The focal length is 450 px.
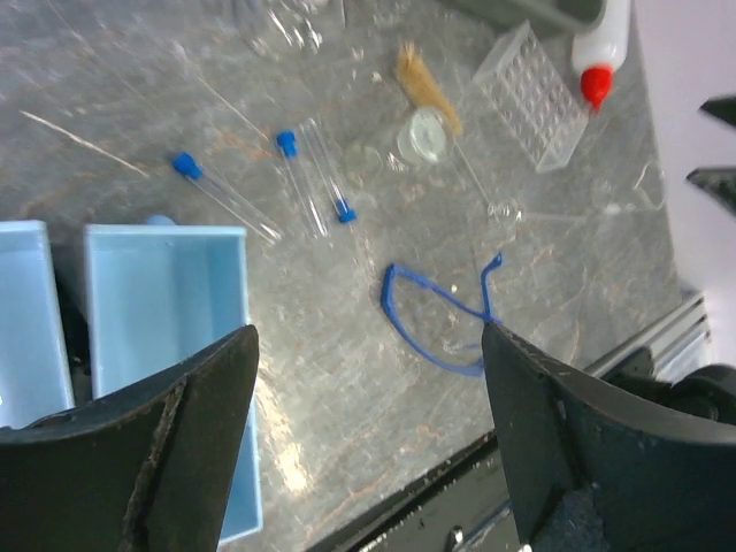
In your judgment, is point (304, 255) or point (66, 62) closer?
point (66, 62)

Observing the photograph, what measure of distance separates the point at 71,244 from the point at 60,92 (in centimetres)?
9.0

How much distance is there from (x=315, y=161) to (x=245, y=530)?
0.836ft

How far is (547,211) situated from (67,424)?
0.52 metres

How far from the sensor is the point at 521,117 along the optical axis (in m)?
0.46

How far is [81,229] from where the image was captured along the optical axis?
0.872 feet

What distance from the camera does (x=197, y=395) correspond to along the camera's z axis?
0.320 ft

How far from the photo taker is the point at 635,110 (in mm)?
639

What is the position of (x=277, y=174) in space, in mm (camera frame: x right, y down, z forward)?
(-72, -77, 336)

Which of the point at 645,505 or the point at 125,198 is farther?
the point at 125,198

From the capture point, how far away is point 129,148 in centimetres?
28.1

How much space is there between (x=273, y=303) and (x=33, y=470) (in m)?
0.28

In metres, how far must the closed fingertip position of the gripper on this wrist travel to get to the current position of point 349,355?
0.22

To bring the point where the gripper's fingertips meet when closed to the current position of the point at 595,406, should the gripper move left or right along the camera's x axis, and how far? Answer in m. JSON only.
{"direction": "right", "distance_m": 0.041}

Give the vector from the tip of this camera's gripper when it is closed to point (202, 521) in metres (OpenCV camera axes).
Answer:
(-0.037, 0.036, -0.049)

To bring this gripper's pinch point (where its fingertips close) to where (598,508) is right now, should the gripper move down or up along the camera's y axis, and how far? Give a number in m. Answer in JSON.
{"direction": "down", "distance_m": 0.019}

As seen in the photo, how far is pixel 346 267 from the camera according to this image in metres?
0.37

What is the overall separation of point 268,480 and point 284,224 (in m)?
0.19

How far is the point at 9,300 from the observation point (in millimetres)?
240

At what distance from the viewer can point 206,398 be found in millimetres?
103

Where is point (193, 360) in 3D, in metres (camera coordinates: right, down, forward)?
(-0.044, 0.020, 0.110)

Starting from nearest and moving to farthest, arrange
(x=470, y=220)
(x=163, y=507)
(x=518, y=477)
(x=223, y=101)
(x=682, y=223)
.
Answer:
(x=163, y=507) < (x=518, y=477) < (x=223, y=101) < (x=470, y=220) < (x=682, y=223)

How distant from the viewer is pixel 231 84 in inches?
12.56

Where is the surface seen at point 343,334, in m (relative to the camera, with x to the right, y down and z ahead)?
(-0.025, 0.045, 0.362)

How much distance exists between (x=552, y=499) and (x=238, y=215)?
27.8 centimetres

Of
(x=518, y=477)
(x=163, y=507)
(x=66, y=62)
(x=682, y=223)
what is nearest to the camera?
(x=163, y=507)

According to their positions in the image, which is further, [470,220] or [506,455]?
[470,220]
